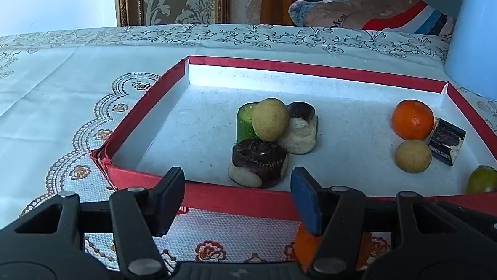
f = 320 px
A person facing the same way as the camera: which side of the tangerine near (413,120) is the small yellow-green fruit near (270,113) on for them, left or right?
a. right b. left
Answer: b.
From the camera's view, would pushing the tangerine near (413,120) on its left side make it slide toward the small yellow-green fruit near (270,113)?
a. no b. yes
Answer: a.
